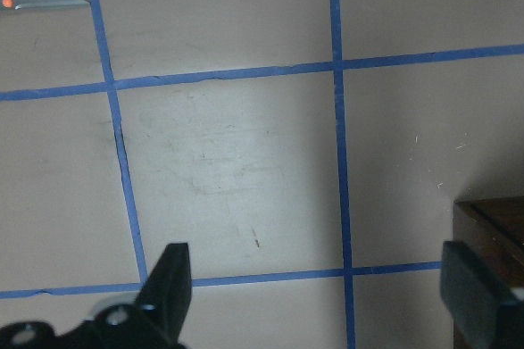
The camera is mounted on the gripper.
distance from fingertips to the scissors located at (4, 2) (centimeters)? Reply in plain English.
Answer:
From the end effector fingertips to the scissors located at (4, 2) it is 42.8 cm.
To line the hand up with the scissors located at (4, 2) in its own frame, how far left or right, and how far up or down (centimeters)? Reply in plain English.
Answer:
To center the scissors located at (4, 2) on the tool axis, the gripper moves 29.9 cm to the left and 12.4 cm up.
